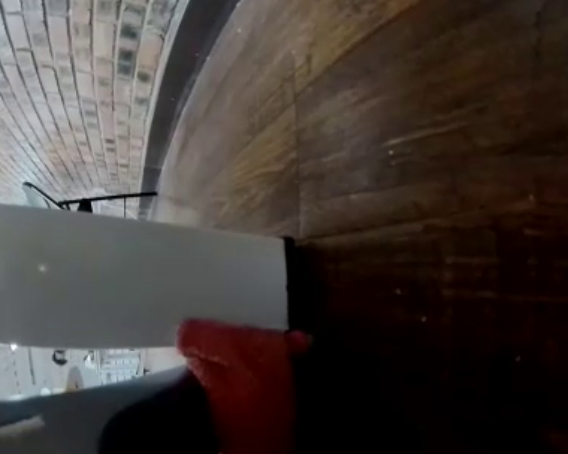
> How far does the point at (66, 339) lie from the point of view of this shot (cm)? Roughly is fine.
Roughly 6 centimeters.
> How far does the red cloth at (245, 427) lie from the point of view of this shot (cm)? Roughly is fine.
Roughly 6 centimeters.
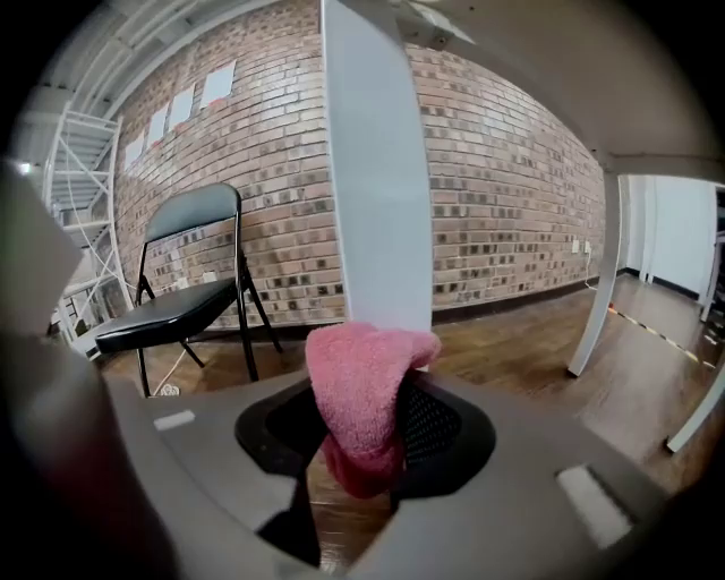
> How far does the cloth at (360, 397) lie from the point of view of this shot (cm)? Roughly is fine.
Roughly 7 centimeters.
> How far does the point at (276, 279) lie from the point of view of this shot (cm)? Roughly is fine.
Roughly 74 centimeters.
